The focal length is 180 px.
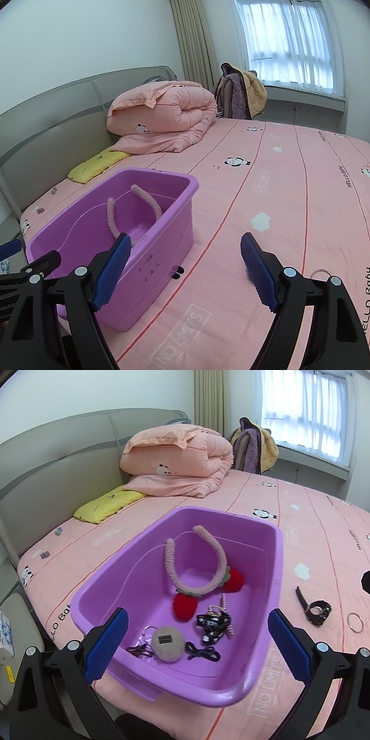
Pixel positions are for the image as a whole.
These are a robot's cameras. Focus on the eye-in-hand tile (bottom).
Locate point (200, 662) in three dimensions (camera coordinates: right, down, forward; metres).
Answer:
(0.027, 0.215, 0.302)

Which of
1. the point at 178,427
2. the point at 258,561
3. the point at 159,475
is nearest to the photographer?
the point at 258,561

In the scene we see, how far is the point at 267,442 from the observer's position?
139.6cm

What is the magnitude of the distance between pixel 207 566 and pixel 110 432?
1134 millimetres

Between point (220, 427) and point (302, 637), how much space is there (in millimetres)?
2484

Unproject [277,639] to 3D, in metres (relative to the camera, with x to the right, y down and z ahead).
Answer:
(0.057, 0.053, 0.089)

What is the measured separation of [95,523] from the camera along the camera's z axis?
30.96 inches

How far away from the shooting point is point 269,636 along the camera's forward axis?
15.5cm

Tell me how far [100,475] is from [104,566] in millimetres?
952

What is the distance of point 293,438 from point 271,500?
84.19 inches

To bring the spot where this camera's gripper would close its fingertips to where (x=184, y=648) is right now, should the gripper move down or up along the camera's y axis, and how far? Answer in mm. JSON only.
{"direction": "down", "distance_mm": 144}

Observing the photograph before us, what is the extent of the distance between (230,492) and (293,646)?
109.0cm

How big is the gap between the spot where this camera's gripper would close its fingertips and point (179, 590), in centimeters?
27.1

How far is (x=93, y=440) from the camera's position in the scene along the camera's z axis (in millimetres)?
815

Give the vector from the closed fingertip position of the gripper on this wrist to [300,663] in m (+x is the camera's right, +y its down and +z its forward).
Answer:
(0.045, 0.014, -0.070)

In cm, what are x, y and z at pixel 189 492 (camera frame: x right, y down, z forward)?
(2.5, -35.6, 96.0)

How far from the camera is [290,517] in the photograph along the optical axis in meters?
0.76

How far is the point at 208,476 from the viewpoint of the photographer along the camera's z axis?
1015 mm

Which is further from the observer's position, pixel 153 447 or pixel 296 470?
pixel 296 470

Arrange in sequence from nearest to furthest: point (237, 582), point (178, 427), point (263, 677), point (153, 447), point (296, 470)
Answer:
point (263, 677) → point (237, 582) → point (178, 427) → point (153, 447) → point (296, 470)

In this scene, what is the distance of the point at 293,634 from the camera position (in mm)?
73

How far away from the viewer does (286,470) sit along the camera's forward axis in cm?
224.9

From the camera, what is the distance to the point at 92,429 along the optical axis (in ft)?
2.59

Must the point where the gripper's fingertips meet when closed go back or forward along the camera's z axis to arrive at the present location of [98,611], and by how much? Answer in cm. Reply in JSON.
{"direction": "forward", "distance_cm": 11.7}

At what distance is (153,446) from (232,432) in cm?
165.2

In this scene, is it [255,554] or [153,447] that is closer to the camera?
[255,554]

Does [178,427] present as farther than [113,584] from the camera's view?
Yes
